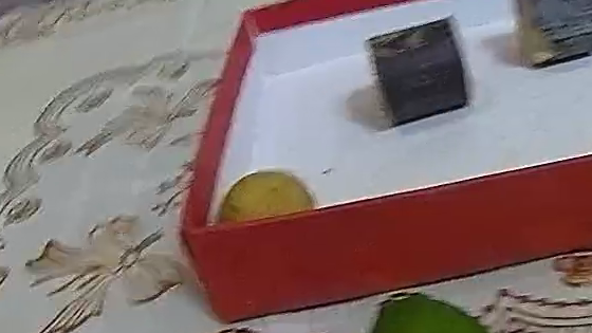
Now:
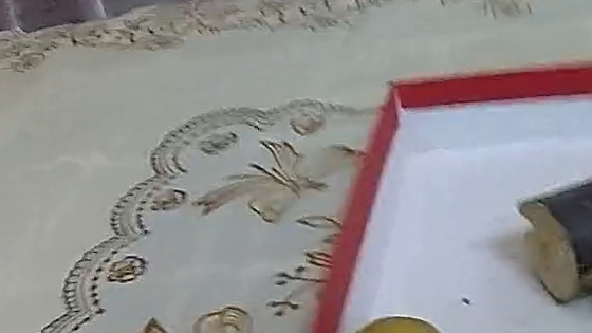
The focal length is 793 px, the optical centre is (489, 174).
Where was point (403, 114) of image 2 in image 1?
[257, 37]
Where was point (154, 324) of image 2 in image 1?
[52, 244]
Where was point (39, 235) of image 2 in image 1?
out of view
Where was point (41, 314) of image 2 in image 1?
out of view
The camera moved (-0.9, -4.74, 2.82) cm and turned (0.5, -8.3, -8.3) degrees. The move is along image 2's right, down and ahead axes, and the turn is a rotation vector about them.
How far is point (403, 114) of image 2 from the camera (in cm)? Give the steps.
Same point in image 1: (257, 37)
Lens distortion: too large to triangulate
Estimated depth ≈ 35.1 cm
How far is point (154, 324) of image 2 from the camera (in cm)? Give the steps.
Same point in image 1: (52, 244)
Lens distortion: too large to triangulate
Estimated depth ≈ 27.1 cm
